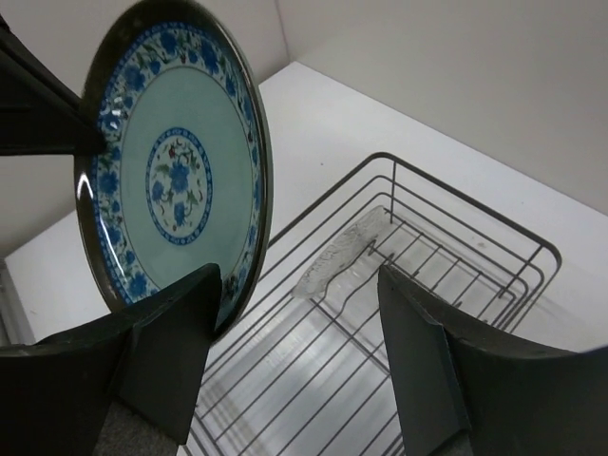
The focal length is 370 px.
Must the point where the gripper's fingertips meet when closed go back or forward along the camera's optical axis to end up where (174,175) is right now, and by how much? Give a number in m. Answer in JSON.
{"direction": "forward", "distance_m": 0.024}

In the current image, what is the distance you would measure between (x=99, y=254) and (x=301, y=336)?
1.049ft

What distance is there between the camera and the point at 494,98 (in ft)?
1.701

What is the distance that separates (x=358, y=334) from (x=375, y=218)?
182mm

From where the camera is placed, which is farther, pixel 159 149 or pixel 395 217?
pixel 395 217

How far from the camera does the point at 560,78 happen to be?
43.4cm

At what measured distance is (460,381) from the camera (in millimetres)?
66

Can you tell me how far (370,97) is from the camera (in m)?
0.726

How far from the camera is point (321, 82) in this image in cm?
78.3

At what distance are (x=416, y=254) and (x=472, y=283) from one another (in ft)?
0.268

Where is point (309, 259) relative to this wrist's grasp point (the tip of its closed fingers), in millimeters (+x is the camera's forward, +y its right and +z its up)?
(395, 1, -31)

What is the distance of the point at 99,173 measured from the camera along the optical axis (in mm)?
206

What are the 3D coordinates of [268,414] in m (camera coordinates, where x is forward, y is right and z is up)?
(0.433, -0.051, -0.221)

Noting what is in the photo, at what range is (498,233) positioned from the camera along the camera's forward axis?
514mm

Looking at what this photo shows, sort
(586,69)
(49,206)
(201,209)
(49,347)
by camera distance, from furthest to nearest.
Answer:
(49,206) > (586,69) > (201,209) > (49,347)

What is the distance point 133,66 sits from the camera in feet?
0.574

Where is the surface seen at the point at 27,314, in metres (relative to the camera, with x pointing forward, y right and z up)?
(0.577, -0.446, -0.140)

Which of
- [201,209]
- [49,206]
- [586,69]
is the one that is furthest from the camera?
[49,206]

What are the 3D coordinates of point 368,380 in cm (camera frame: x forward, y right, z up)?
(43.4, 6.5, -18.1)

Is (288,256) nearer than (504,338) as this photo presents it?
No

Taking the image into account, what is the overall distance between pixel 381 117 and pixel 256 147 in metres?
0.606

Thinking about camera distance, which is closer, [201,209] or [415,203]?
[201,209]

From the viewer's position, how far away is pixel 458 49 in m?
0.513

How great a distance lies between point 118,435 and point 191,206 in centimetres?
10.7

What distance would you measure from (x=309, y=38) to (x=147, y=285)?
0.703m

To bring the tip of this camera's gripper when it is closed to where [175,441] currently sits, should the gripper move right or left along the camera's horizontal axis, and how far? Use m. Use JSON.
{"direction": "left", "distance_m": 0.031}

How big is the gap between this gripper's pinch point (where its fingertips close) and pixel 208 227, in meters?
0.044
